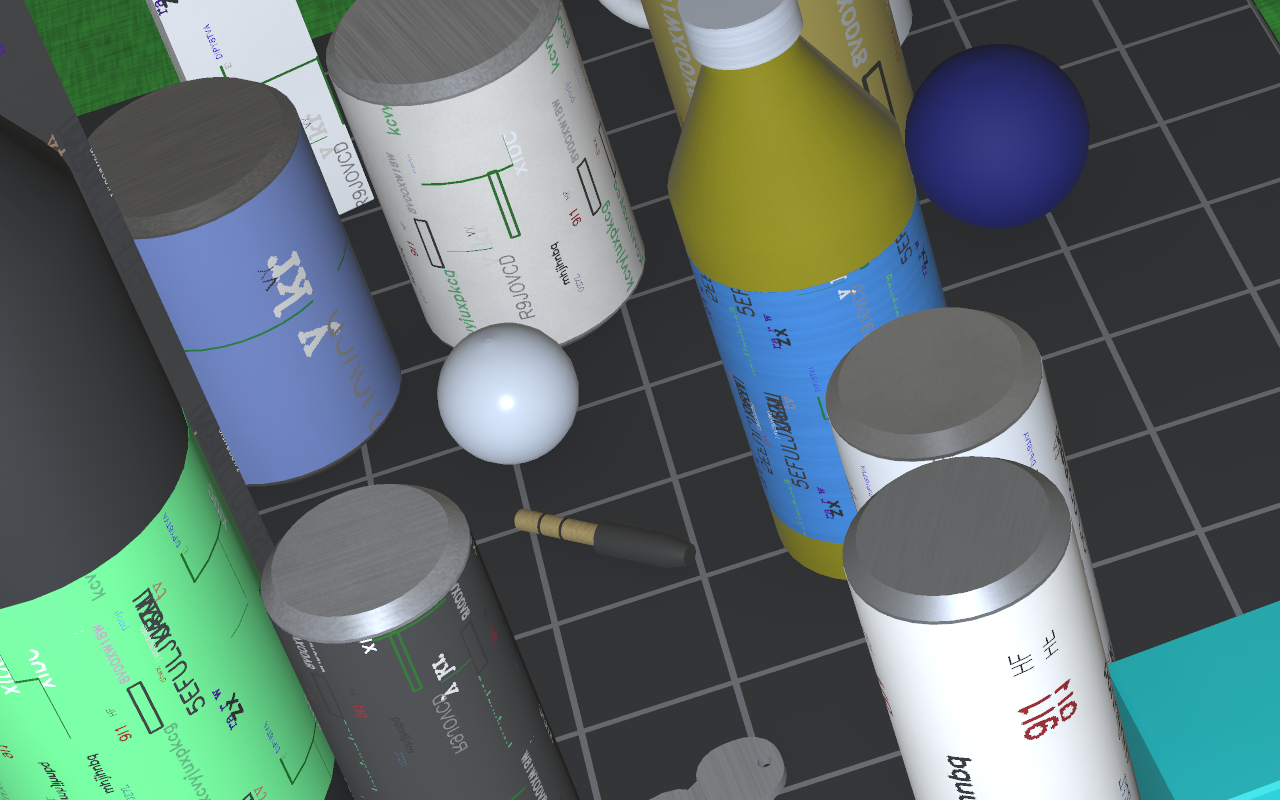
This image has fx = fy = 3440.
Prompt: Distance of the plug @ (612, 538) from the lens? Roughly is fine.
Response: ~39 inches

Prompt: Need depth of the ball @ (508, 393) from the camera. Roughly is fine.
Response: ~40 inches

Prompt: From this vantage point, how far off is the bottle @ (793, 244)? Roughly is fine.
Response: ~35 inches

